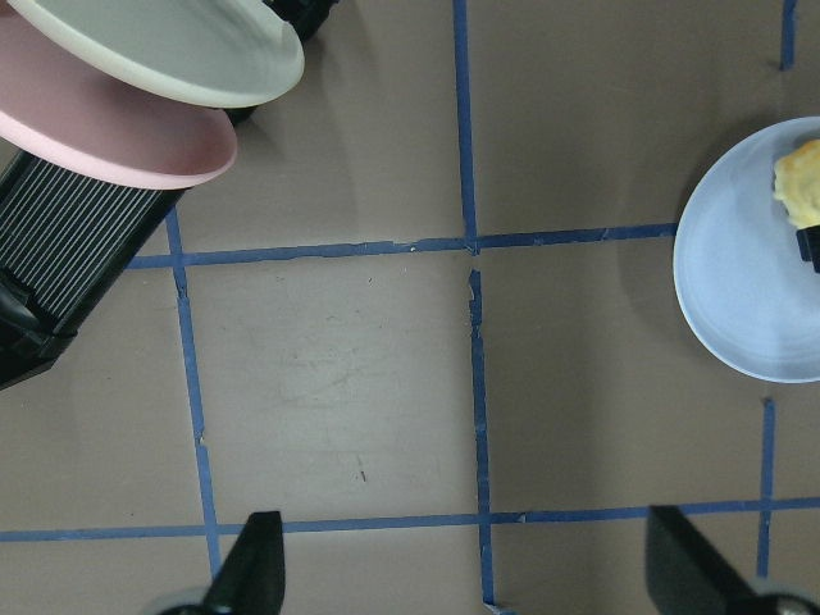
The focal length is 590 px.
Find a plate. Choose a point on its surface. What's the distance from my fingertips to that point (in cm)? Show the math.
Where the fingertips would meet: pixel (459, 523), depth: about 16.0 cm
Plate: pixel (747, 291), depth: about 47.4 cm
Ahead = object depth - fingertip depth = 47.4 - 16.0 = 31.4 cm
Right of the fingertips: about 25.4 cm
Down from the fingertips: about -7.2 cm
Straight-line distance = sqrt(ahead^2 + right^2 + down^2) = sqrt(31.4^2 + 25.4^2 + (-7.2)^2) = 41.0 cm
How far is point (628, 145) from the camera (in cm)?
46.2
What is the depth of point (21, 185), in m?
0.461
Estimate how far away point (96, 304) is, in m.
0.493
